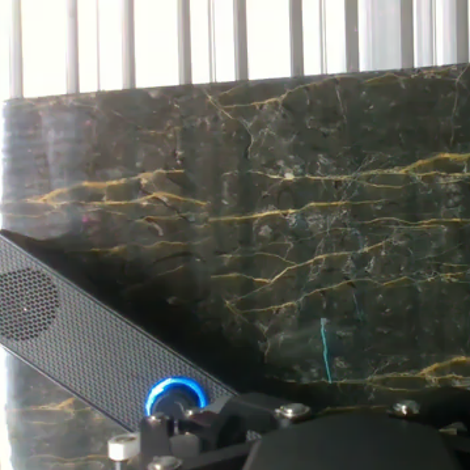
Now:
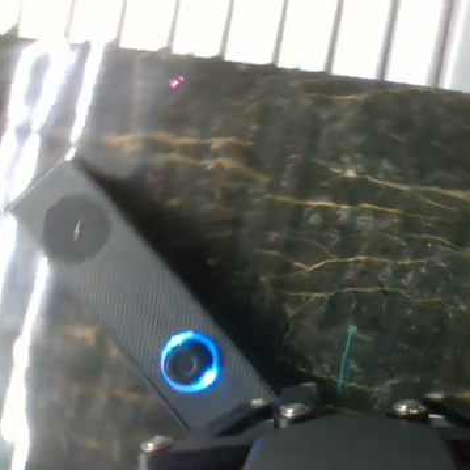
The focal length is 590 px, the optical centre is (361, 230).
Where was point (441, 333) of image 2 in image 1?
[421, 310]
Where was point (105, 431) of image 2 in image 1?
out of view
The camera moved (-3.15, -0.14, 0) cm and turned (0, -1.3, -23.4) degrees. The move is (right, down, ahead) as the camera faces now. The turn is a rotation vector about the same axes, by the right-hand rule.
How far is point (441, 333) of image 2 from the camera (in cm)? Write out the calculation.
Match in image 1: (421, 310)
Lens distortion: small
Without the rotation = (421, 310) rotated by (0, 1.3, 23.4) degrees = (397, 330)
Disparity in x = 397 - 441 = -44 px
Pixels from centre = 397 - 361 = 36 px
Depth = (focal length · move right - pixels from centre · move ahead) / disparity = (590 · (-3.15) - 36 · 0) / (-44) = (-1858.5 - 0) / (-44) = -1858.5 / (-44) = 42.2 cm
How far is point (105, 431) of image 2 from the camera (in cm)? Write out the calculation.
Match in image 1: out of view, so can't triangulate
Depth by eye ≈ 42.3 cm
